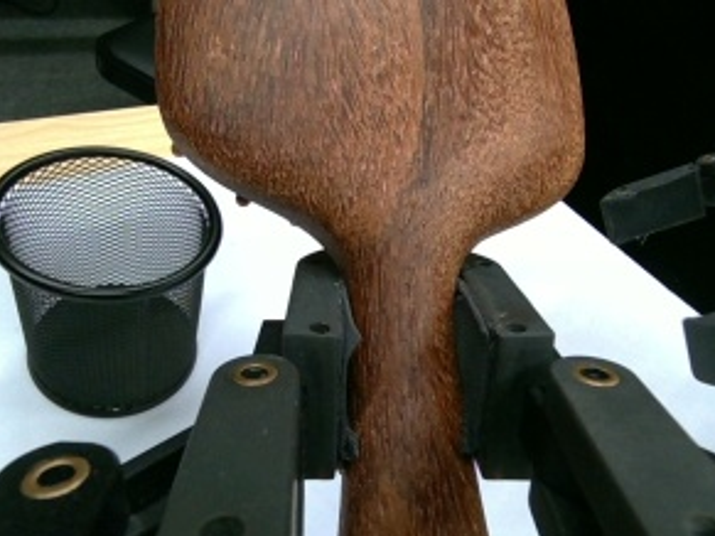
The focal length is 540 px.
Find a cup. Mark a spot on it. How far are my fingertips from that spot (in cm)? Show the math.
Where the fingertips would meet: at (406, 304), depth ≈ 11.2 cm
Cup: at (99, 217), depth ≈ 24.8 cm
Ahead = object depth − fingertip depth = 24.8 − 11.2 = 13.6 cm
Right of the fingertips ≈ -13.1 cm
Down from the fingertips ≈ -3.8 cm
Total distance = √(ahead² + right² + down²) = √(13.6² + (-13.1)² + (-3.8)²) = 19.3 cm
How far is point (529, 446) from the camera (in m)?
0.07
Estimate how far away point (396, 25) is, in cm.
8.7
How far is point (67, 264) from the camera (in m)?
0.24
